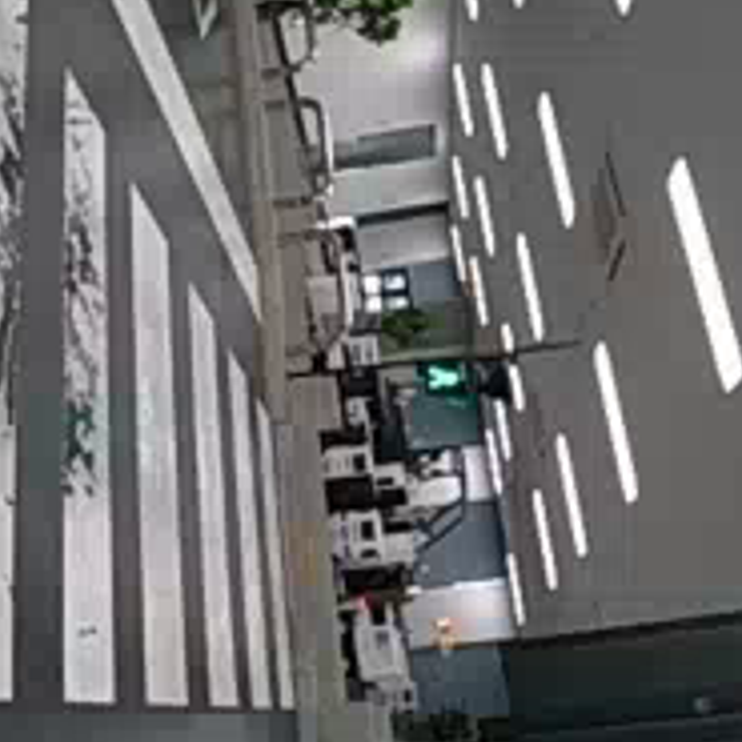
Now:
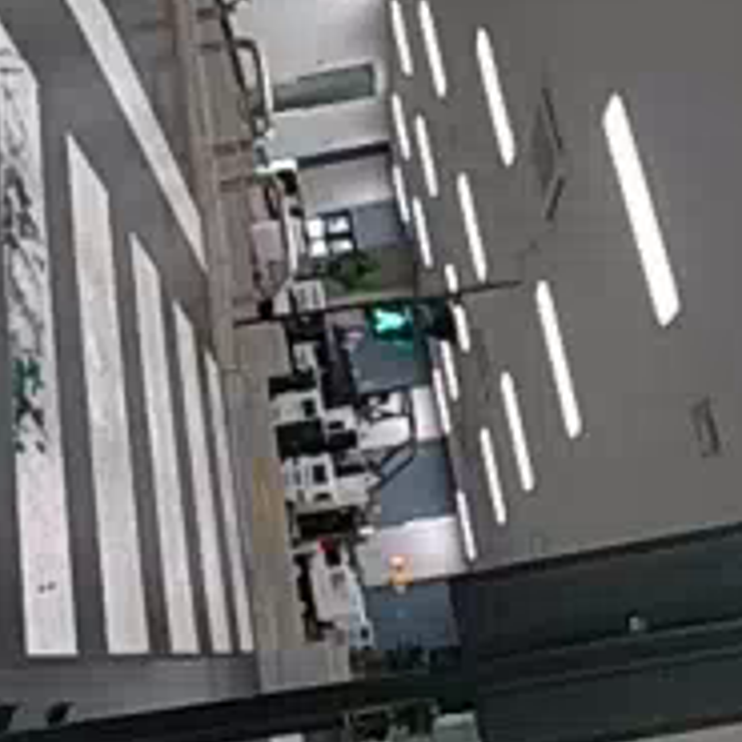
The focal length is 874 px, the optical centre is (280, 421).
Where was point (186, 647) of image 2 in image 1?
[226, 701]
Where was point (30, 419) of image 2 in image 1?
[80, 461]
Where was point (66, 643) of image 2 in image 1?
[103, 691]
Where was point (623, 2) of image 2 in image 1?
[690, 66]
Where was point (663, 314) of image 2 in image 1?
[728, 379]
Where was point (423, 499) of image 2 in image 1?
[472, 561]
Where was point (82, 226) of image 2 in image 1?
[141, 273]
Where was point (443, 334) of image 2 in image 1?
[497, 394]
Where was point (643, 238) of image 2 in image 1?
[708, 302]
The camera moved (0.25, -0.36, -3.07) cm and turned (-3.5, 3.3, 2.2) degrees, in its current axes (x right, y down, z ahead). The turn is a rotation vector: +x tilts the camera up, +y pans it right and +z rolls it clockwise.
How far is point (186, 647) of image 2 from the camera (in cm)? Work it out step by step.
In image 1: (226, 701)
Lens distortion: small
Without the rotation = (226, 701) rotated by (3.5, -3.3, -2.2) degrees = (186, 647)
Shift in x = 186 - 186 = 0 px, too small to triangulate
Depth by eye ≈ 425.4 cm
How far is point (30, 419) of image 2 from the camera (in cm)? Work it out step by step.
In image 1: (80, 461)
Lens distortion: small
Without the rotation = (80, 461) rotated by (3.5, -3.3, -2.2) degrees = (27, 417)
Shift in x = 27 - 30 = -3 px, too small to triangulate
Depth by eye ≈ 280.6 cm
